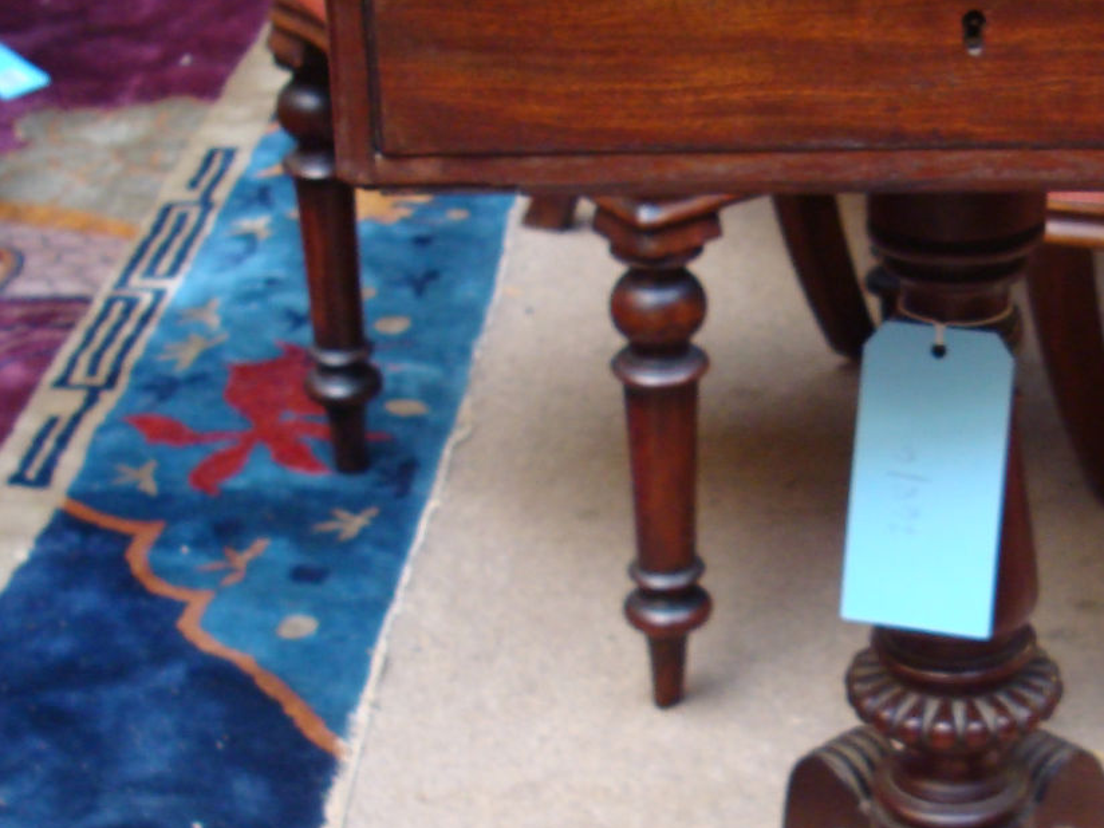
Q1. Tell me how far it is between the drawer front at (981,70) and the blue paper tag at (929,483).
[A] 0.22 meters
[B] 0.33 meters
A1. [A] 0.22 meters

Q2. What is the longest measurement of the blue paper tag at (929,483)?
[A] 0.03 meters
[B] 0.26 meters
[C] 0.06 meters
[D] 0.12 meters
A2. [D] 0.12 meters

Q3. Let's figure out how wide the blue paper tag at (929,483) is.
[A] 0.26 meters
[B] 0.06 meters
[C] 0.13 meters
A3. [B] 0.06 meters

